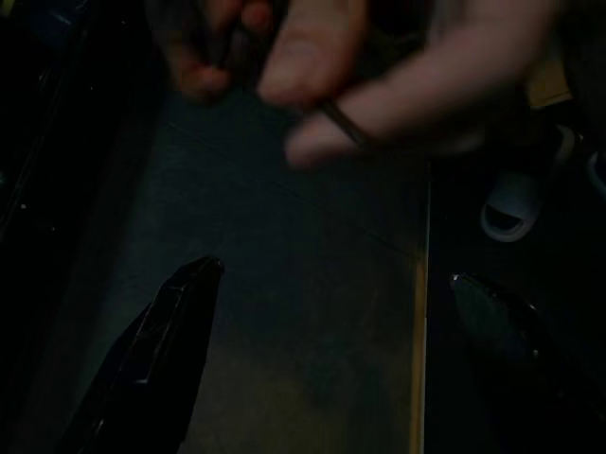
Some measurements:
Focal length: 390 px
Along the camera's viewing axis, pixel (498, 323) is 8.7cm out.
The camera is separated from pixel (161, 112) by 51.2cm.
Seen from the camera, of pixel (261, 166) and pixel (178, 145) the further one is pixel (261, 166).
